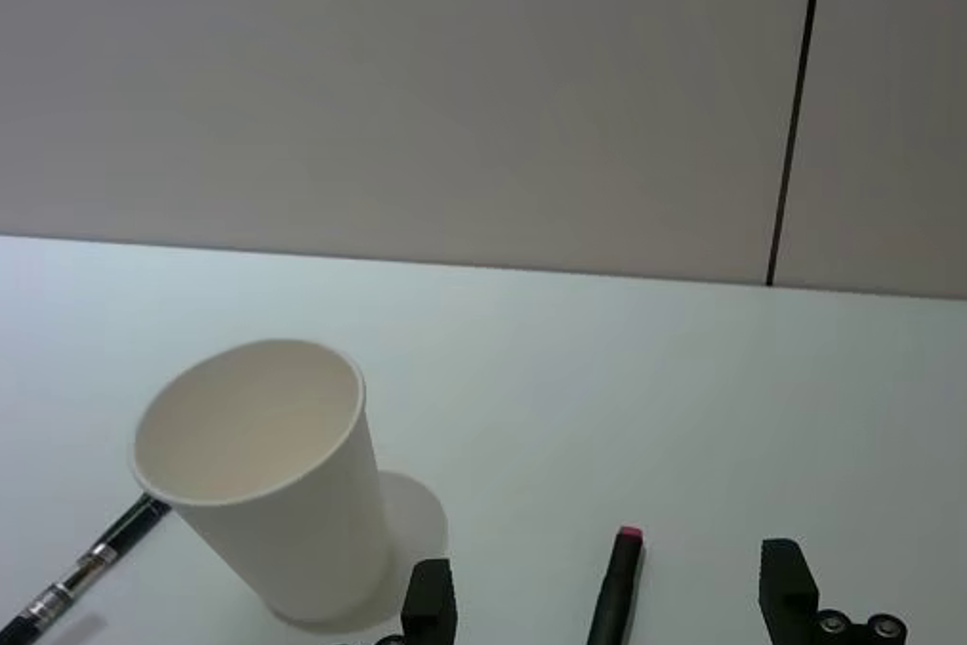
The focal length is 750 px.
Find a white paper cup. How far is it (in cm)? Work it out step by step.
Position in the image: (252, 445)
Edges: (189, 369), (388, 556)
Apparent span = sqrt((388 - 189)^2 + (556 - 369)^2) = 273 px
Actual span ≈ 12.4 cm
Depth = focal length * actual span / apparent span = 750 * 12.4 / 273 = 34.1 cm
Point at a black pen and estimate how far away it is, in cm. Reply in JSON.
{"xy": [52, 603], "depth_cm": 34.9}
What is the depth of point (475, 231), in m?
0.53
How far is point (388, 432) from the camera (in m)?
0.44
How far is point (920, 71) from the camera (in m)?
0.40
